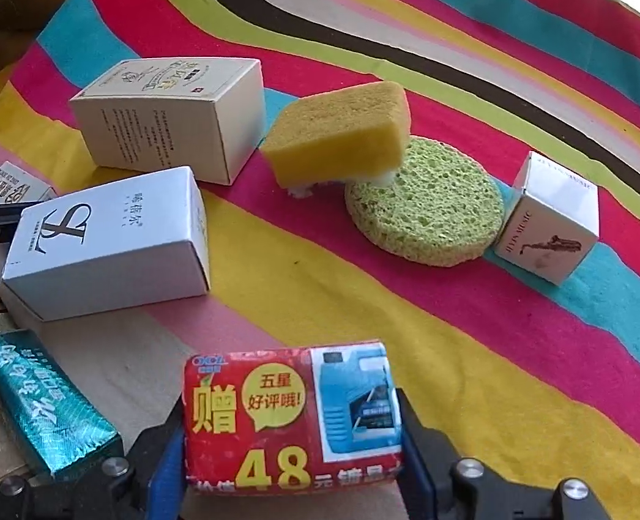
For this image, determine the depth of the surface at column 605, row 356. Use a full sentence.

Relative to the camera, the surface at column 605, row 356 sits at a depth of 0.139 m.

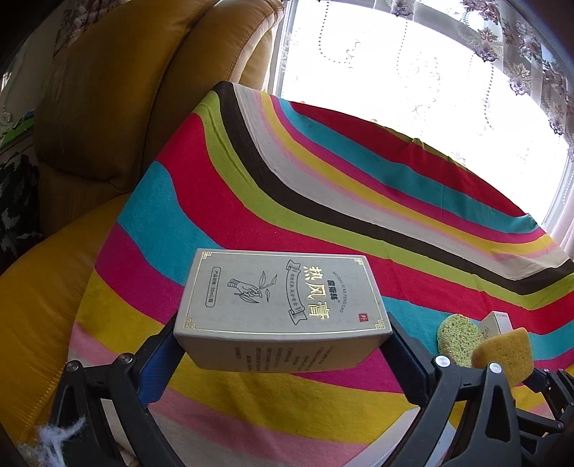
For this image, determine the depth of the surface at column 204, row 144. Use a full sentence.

Relative to the camera, the surface at column 204, row 144 sits at a depth of 0.214 m.

